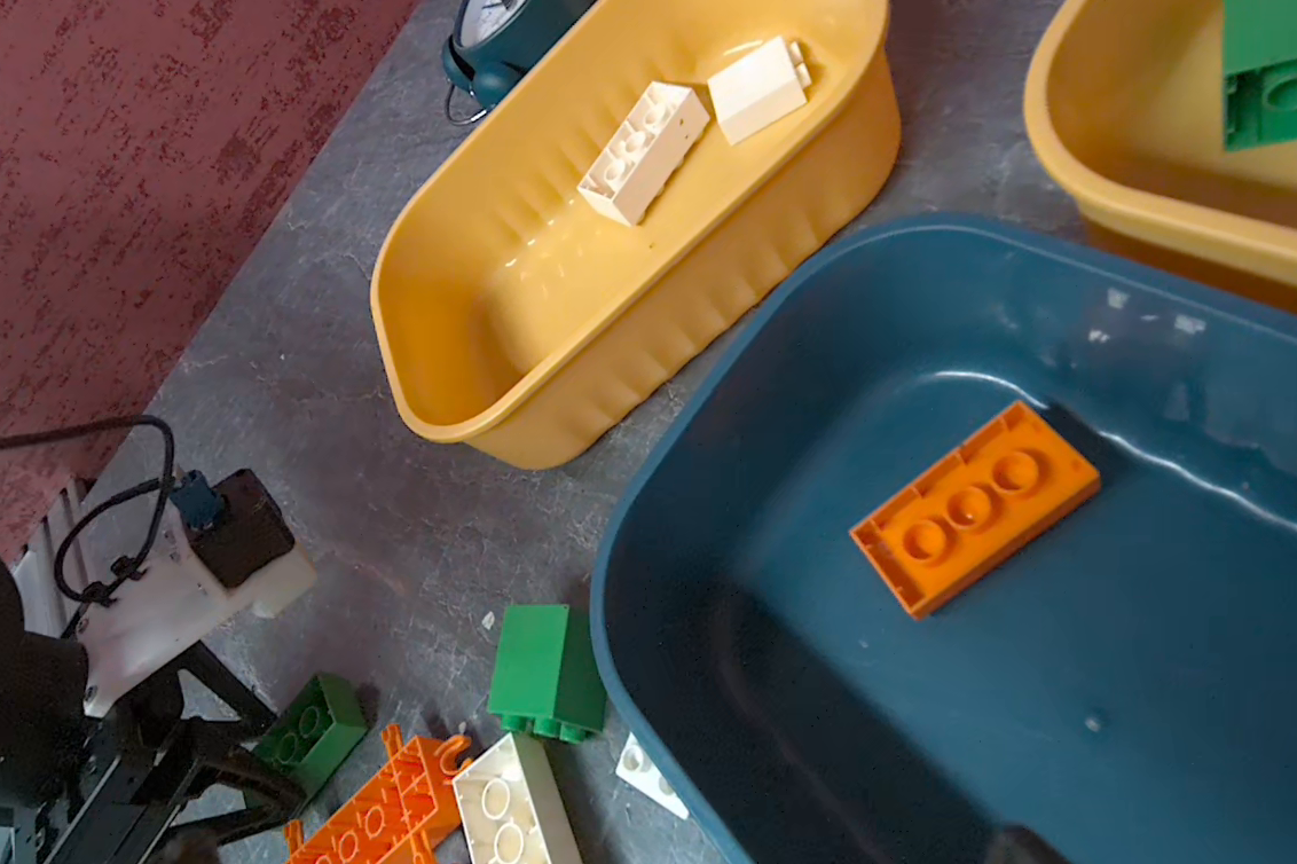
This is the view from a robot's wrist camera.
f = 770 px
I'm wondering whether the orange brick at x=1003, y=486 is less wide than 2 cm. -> no
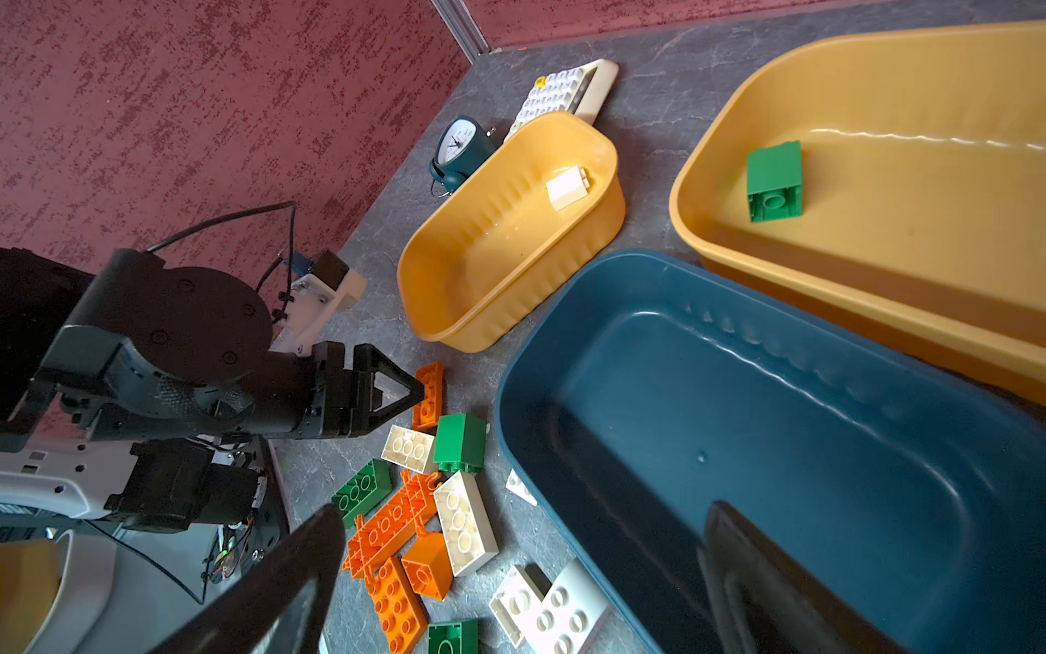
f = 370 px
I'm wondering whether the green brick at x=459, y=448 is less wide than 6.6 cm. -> yes
